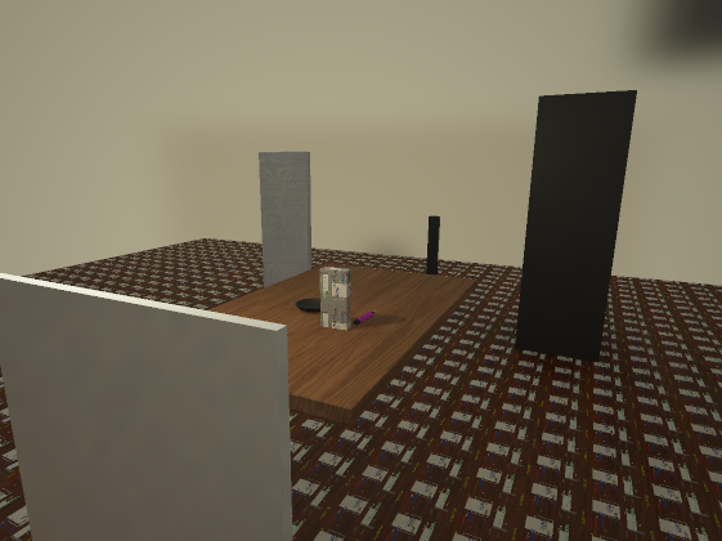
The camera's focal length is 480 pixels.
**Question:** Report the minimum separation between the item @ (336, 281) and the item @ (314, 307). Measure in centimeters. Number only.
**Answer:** 7

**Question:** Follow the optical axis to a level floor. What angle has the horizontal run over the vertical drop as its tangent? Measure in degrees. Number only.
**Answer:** 77

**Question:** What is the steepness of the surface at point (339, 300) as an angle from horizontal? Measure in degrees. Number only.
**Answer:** 90

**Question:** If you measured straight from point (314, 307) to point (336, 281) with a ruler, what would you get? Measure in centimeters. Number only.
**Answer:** 20

